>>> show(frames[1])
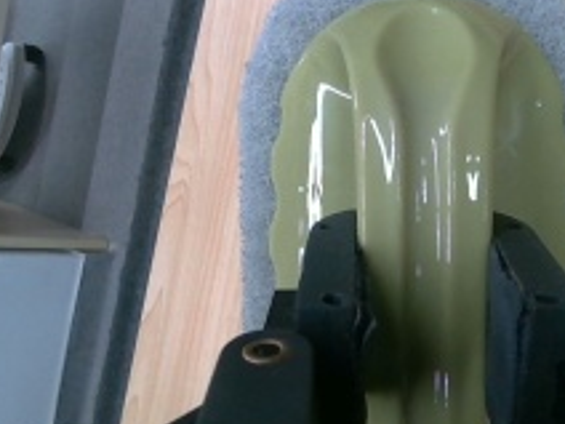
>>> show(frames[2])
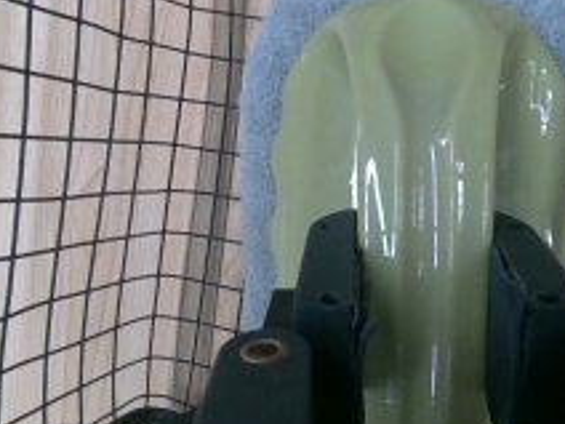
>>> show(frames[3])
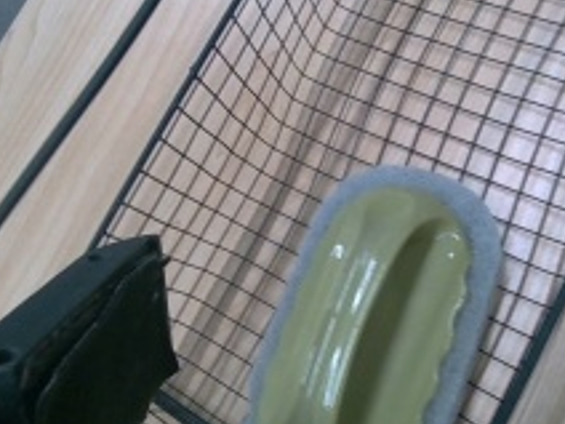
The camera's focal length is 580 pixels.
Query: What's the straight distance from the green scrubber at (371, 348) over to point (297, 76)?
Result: 0.149 meters.
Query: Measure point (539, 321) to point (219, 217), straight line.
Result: 0.152 meters.
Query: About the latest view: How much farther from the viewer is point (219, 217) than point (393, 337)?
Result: 0.084 meters.
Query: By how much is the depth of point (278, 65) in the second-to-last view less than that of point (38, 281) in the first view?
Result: 1.242 meters.
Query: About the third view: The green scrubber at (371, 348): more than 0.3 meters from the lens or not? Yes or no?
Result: No.
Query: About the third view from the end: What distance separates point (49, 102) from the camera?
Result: 1.717 meters.
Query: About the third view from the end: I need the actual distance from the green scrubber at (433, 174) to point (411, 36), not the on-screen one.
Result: 0.022 meters.
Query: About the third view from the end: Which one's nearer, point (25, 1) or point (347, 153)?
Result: Point (347, 153).
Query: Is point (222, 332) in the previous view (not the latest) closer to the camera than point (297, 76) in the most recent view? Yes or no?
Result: Yes.
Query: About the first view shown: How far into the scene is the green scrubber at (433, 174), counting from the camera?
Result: 0.085 meters.
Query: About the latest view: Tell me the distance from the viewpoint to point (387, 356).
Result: 0.198 meters.
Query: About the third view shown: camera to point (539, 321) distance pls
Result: 0.213 meters.
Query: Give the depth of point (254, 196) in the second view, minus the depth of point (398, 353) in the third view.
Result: -0.069 meters.
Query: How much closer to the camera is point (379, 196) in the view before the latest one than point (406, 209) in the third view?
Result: 0.112 meters.
